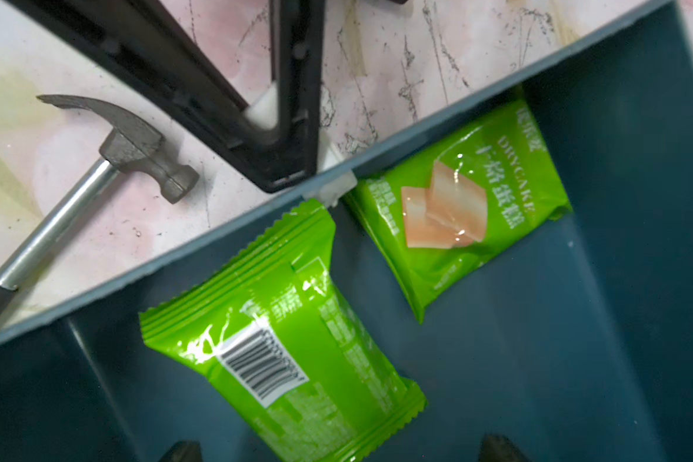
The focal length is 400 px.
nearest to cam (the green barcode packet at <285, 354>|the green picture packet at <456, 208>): the green barcode packet
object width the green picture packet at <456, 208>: 4 centimeters
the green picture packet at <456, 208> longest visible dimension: 7 centimeters
